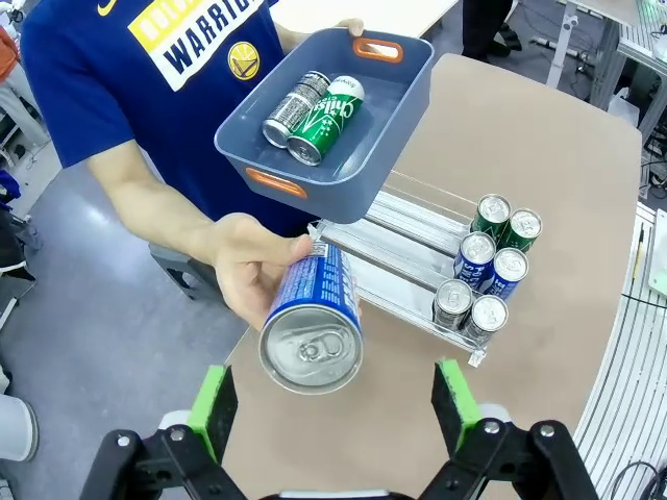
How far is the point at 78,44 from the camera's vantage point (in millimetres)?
328

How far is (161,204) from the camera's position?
43.0 centimetres

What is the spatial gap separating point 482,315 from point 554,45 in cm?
276.7

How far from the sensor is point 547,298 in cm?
59.5

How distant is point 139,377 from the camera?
157.0 centimetres

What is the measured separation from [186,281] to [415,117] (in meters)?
1.543

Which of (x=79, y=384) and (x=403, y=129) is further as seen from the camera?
(x=79, y=384)

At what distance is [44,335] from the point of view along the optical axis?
1.754 meters

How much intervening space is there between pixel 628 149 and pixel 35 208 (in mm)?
3502

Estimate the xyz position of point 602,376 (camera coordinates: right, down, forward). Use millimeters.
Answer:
(568, 263, 621)

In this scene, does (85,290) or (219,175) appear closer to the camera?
(219,175)

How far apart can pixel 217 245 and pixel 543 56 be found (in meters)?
2.811

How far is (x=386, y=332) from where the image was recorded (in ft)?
2.039

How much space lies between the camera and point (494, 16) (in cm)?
169.2

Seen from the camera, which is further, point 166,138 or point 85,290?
point 85,290

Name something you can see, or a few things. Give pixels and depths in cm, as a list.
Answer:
- green can (324,116): 45.6 cm
- black-and-silver can (295,107): 46.8 cm

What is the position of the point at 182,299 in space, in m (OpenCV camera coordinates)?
(-0.745, 0.229, 1.732)

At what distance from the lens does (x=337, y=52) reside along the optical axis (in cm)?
52.6
